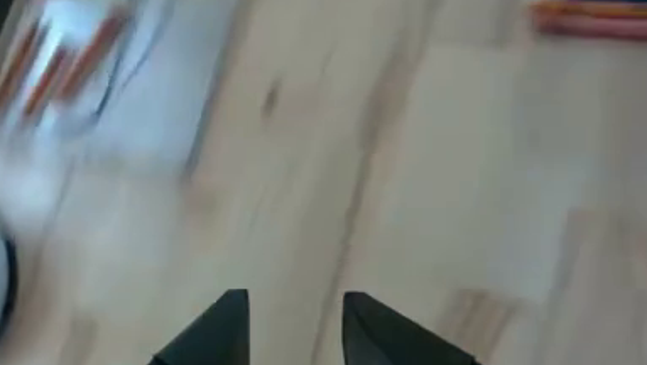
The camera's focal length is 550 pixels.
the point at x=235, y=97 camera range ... 35.2cm
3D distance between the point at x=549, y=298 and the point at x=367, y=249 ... 8.8cm
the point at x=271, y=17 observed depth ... 36.3cm
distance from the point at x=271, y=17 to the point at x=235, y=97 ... 5.8cm
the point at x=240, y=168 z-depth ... 33.4cm
